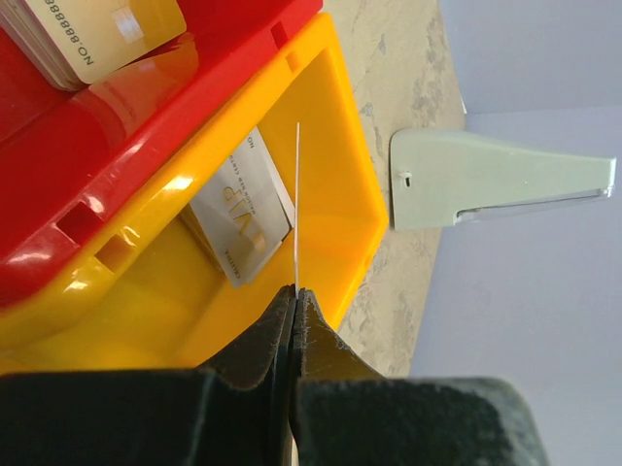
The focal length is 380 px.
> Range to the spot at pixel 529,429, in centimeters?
approximately 3.1 centimeters
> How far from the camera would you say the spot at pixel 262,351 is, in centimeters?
approximately 8.6 centimeters
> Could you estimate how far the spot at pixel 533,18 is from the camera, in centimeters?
approximately 50.9 centimeters
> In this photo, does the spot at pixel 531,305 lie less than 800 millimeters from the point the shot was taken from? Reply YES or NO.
YES
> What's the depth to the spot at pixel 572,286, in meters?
approximately 0.527 meters
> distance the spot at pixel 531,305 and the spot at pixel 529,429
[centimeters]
approximately 59.3 centimeters
